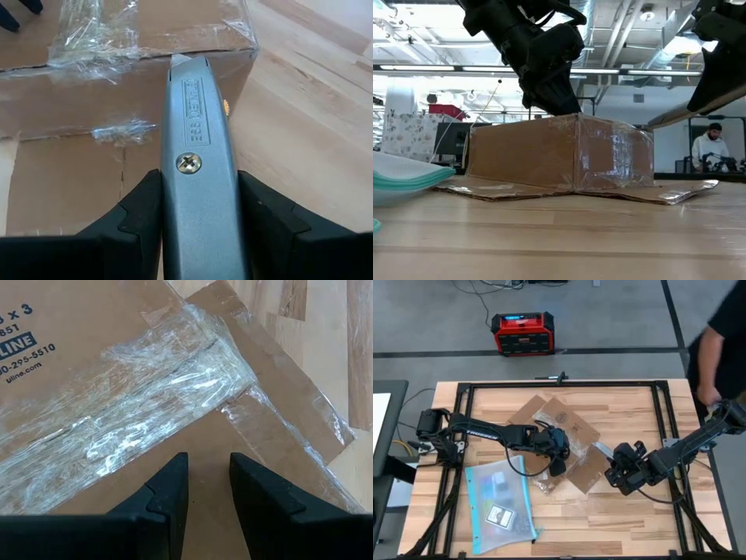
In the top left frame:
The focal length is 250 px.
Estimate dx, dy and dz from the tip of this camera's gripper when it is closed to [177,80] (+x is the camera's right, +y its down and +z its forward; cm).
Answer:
(-1.1, -4.8, 1.2)

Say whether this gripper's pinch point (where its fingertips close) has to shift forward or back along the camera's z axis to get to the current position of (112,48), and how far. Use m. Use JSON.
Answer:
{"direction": "forward", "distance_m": 0.050}

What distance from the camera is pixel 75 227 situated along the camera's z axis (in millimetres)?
207

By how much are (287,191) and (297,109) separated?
8.5cm

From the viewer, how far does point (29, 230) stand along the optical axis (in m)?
0.206

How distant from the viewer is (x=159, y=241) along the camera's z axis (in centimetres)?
8.5

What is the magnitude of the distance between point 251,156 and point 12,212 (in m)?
0.218

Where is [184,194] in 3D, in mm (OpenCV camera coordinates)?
(-1, 18, 85)

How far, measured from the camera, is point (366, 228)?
21.2 centimetres

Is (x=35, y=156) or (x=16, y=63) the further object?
(x=35, y=156)

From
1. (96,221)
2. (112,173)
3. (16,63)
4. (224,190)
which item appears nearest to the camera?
(96,221)

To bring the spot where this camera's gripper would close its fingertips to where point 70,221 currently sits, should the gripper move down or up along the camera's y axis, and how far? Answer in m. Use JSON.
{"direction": "down", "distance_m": 0.050}

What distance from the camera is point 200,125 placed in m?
0.102

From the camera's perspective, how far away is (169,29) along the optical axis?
16.6cm

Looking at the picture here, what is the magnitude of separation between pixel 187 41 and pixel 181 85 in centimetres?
5.6

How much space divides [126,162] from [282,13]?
0.259m

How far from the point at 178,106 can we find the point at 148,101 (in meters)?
0.096

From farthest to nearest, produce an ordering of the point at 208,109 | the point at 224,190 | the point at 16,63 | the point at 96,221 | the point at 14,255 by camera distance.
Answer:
the point at 16,63
the point at 208,109
the point at 224,190
the point at 96,221
the point at 14,255

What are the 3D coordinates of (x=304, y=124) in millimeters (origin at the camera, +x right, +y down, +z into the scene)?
(115, -15, 250)

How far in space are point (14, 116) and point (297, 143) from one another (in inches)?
9.80

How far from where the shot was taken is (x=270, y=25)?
0.995 ft

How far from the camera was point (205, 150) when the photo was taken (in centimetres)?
9.5

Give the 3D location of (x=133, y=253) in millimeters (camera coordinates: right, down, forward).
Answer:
(-11, 24, 53)

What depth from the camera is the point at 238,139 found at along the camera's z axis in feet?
0.796

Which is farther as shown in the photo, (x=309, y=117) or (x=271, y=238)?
(x=309, y=117)

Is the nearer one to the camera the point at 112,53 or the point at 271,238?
the point at 271,238

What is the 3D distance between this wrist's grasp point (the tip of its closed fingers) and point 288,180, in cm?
14.6
